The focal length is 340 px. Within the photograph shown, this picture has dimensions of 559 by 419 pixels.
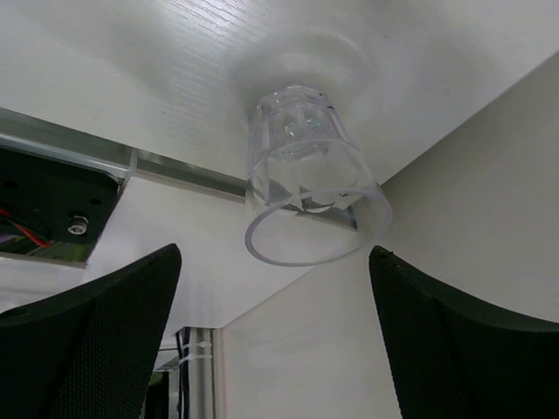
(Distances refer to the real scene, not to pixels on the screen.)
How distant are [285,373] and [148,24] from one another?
0.311m

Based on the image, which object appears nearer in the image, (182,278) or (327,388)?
(327,388)

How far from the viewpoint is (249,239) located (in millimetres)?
144

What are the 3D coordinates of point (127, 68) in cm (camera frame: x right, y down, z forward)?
(-6.8, -5.9, 14.4)

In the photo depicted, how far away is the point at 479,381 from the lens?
64 millimetres

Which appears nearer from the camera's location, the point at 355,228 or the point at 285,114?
the point at 285,114

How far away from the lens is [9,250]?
0.784 feet

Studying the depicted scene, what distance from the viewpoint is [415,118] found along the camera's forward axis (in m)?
0.193

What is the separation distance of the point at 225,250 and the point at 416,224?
14.8 cm

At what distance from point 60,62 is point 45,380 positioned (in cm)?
12.4

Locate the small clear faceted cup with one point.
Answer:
(310, 175)

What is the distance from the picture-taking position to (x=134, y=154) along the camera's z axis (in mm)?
186

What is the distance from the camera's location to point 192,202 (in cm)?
21.7

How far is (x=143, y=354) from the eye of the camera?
0.112 metres

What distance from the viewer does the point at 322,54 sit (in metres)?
0.152

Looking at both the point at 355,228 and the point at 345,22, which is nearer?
the point at 345,22

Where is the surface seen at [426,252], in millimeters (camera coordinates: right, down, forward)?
(95, 31, 234)
